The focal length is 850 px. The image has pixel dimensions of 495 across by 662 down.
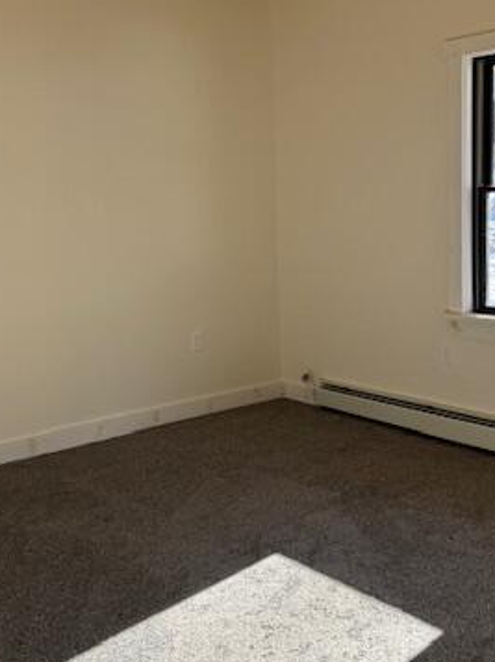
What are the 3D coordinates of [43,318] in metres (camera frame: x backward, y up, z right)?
(-4.57, 0.07, -1.10)

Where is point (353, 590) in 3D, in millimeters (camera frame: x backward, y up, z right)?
(-3033, -899, 365)

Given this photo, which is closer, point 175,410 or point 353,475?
point 353,475

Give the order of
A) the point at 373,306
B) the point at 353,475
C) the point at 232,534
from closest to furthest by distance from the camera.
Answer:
the point at 232,534, the point at 353,475, the point at 373,306

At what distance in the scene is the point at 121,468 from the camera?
436 centimetres

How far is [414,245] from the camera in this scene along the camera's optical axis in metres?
4.70

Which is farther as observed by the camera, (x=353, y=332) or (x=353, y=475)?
(x=353, y=332)

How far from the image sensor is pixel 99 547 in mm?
3403

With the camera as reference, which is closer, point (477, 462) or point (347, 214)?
point (477, 462)

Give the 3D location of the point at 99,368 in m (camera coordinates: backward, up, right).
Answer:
(-4.83, -0.21, -0.84)

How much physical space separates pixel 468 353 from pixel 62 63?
104 inches

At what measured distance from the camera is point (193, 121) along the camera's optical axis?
16.6 feet

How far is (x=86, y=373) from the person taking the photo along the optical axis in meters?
4.78

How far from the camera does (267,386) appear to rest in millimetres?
5631

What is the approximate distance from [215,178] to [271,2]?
1203mm

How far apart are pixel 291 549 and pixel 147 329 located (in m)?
1.99

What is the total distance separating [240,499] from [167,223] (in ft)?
6.04

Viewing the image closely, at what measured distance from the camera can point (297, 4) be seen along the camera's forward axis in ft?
16.9

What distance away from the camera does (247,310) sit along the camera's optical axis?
5478mm

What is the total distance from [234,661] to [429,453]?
212 centimetres

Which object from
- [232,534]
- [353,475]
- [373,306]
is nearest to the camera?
[232,534]

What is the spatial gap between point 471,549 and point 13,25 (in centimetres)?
329

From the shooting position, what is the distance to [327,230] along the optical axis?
205 inches
